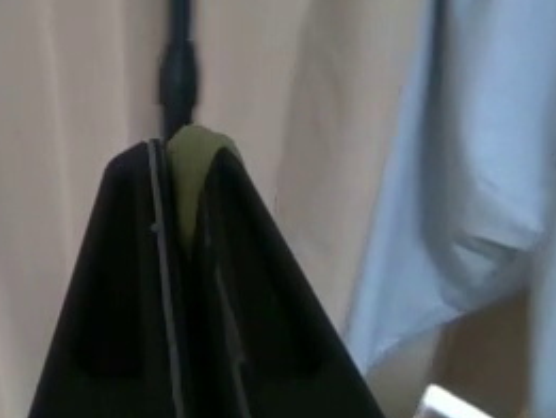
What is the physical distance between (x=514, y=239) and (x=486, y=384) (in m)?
0.484

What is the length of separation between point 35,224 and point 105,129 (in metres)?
0.182

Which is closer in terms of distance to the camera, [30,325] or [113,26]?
[113,26]

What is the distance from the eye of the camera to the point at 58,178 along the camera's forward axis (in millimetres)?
759

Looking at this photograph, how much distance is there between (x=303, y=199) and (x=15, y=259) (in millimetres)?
352

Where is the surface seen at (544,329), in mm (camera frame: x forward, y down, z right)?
(731, 114, 245)

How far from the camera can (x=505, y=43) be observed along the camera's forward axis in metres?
0.647

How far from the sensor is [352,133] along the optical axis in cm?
72.7

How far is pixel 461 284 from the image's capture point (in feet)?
2.970

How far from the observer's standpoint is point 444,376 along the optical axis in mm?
1147

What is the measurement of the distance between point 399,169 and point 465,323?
333mm

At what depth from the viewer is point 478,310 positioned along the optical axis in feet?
3.076

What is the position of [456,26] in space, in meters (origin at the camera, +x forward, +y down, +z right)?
(0.686, -0.168, 0.159)

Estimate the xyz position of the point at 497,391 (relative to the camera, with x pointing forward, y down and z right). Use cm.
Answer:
(115.5, 27.7, 32.2)

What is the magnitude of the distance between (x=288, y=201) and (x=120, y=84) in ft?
0.901

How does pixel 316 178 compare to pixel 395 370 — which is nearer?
pixel 316 178

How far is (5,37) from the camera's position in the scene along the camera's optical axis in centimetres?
62.8

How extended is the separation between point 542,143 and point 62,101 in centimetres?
44.5

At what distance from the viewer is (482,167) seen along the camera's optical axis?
712mm

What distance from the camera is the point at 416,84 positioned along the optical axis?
2.450ft
